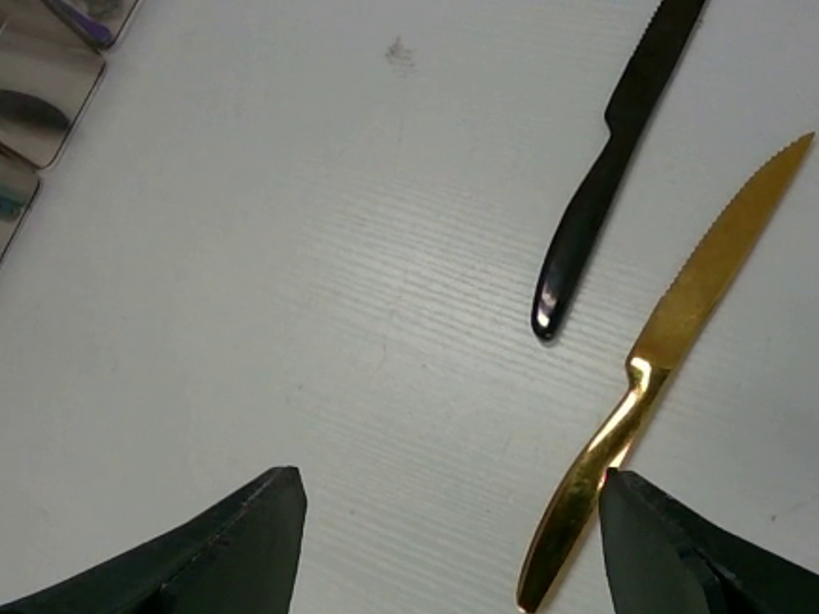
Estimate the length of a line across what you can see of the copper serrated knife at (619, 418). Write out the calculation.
Actual span ≈ 20.0 cm
Endpoints: (516, 594), (777, 153)
Span in pixels = √((777 - 516)² + (594 - 153)²) = 512 px
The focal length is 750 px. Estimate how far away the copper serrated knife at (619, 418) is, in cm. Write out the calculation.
Distance from the camera = focal length · actual span / span in pixels = 750 · 20.0 / 512 = 29.3 cm
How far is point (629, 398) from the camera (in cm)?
28.6
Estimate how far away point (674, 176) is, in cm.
30.3
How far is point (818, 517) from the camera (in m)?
0.257
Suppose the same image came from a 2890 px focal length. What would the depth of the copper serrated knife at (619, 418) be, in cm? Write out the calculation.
Distance from the camera = focal length · actual span / span in pixels = 2890 · 20.0 / 512 = 112.9 cm
